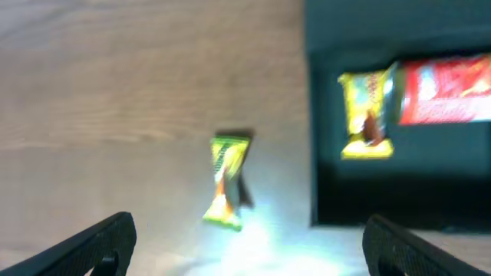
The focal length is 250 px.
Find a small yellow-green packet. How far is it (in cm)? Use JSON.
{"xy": [229, 180], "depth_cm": 32.6}
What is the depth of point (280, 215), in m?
0.339
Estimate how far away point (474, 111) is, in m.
0.231
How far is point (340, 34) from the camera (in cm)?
25.0
